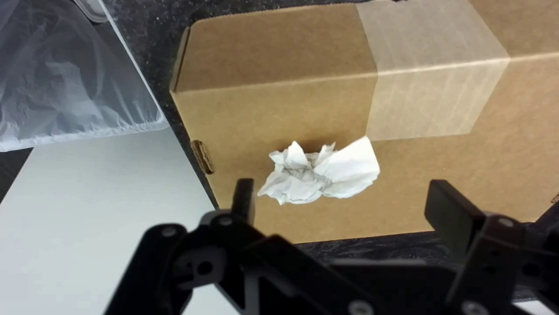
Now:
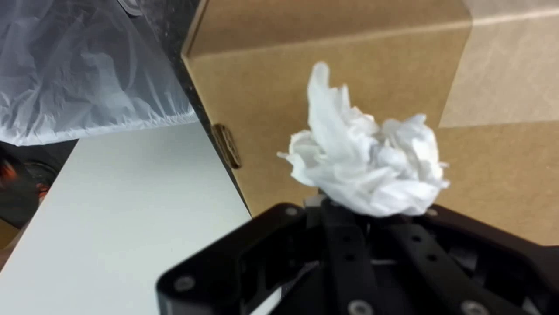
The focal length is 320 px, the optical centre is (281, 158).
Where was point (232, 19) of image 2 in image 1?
[208, 61]
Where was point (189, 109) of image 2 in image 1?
[158, 117]
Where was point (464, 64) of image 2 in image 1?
[375, 99]
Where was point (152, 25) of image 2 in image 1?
[135, 54]
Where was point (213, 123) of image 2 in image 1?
[192, 139]
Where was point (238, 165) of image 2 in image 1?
[211, 171]
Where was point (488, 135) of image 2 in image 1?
[399, 146]
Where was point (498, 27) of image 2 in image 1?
[395, 76]
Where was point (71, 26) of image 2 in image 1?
[33, 34]
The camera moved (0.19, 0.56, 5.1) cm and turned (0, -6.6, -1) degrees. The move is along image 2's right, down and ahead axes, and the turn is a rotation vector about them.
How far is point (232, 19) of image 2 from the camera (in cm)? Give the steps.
In image 1: (208, 61)
Lens distortion: small
Without the rotation = (208, 61) rotated by (0, 6.6, 1) degrees = (248, 62)
Parallax in y = 62 − 19 = 43 px
Pixels from centre = 62 − 158 = -96 px
Depth = (focal length × move down − pixels from centre × move ahead) / parallax = (320 × 0.56 − (-96) × 5.1) / 43 = (179.2 − (-489.6)) / 43 = 668.8 / 43 = 15.6 cm
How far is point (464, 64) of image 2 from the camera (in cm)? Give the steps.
In image 1: (375, 99)
Lens distortion: small
Without the rotation = (375, 99) rotated by (0, 6.6, 1) degrees = (418, 99)
Parallax in x = 418 − 464 = -46 px
Pixels from centre = 418 − 281 = 137 px
Depth = (focal length × move right − pixels from centre × move ahead) / parallax = (320 × 0.19 − 137 × 5.1) / (-46) = (60.8 − 698.7) / (-46) = -637.9 / (-46) = 13.9 cm
